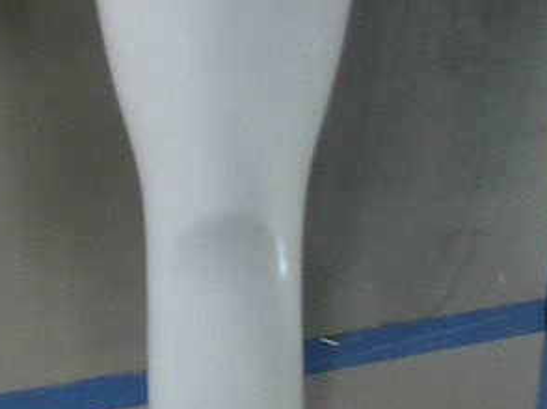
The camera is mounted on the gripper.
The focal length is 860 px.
(1) Based on this photo, what's the distance between the point at (x=534, y=173) and the point at (x=77, y=322) in centimeters? No need to be exact. Answer in a sentence.
Solution: distance from the point at (x=534, y=173) to the point at (x=77, y=322) is roughly 12 centimetres
(2) Which sits closer to the camera, the point at (x=134, y=233) or the point at (x=534, y=173), in this frame? Answer in a sentence.
Solution: Measured from the camera, the closer of the point at (x=134, y=233) and the point at (x=534, y=173) is the point at (x=134, y=233).
(3) does the point at (x=43, y=12) sit closer to the lens than the point at (x=531, y=395) does
(yes/no)
Solution: yes
(4) Depth of the point at (x=77, y=322) from the viewer in centimeters? No need to be exact. Answer in a sentence.
Solution: In camera coordinates, the point at (x=77, y=322) has a depth of 19 centimetres.
